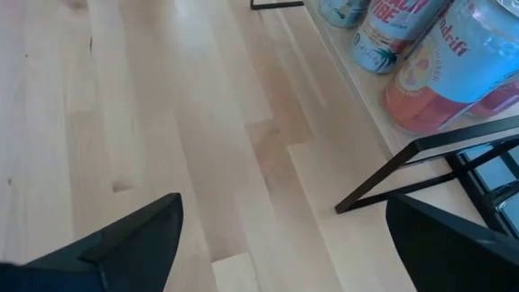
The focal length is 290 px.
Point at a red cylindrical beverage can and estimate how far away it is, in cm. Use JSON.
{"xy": [485, 41], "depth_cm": 18.9}
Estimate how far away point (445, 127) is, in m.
0.267
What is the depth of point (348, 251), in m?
0.368
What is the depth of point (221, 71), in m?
0.463
